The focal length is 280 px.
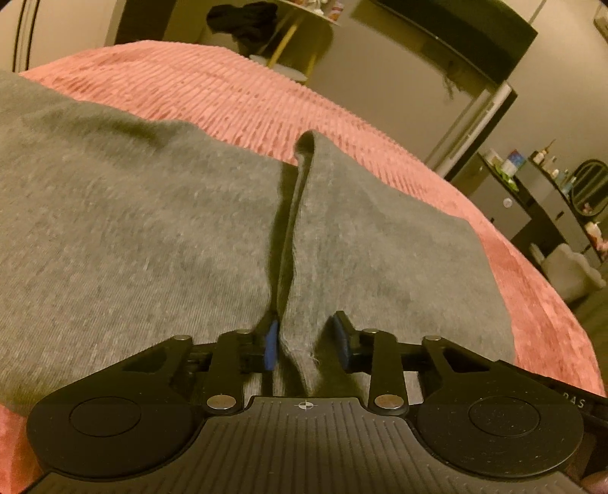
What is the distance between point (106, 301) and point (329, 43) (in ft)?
6.624

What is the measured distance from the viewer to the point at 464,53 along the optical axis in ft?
3.920

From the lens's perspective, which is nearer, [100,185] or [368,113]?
[100,185]

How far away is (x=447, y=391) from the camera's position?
0.060 meters

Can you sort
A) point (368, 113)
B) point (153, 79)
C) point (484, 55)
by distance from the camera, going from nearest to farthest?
1. point (153, 79)
2. point (484, 55)
3. point (368, 113)

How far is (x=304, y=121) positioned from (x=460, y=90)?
5.457 feet

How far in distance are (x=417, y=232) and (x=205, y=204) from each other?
190 mm

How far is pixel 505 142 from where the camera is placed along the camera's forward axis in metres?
1.385

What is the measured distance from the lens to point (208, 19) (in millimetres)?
1301

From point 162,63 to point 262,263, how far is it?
407mm

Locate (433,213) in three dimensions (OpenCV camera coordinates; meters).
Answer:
(0.143, -0.045, 0.300)

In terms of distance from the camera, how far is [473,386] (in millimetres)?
60

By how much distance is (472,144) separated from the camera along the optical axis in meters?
1.352

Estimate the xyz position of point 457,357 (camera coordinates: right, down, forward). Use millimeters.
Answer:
(51, 35, 82)

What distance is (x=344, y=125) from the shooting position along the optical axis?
46.3cm

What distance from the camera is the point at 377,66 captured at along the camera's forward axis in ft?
4.996

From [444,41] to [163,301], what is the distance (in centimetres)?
190.3

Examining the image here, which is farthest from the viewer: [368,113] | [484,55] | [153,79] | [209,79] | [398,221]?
[368,113]

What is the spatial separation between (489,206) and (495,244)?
3.629 ft

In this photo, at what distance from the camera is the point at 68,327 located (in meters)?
0.091

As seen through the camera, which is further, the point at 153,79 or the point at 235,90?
the point at 235,90

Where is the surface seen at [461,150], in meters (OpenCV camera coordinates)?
(0.890, -0.593, 1.394)

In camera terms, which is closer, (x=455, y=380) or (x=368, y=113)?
(x=455, y=380)
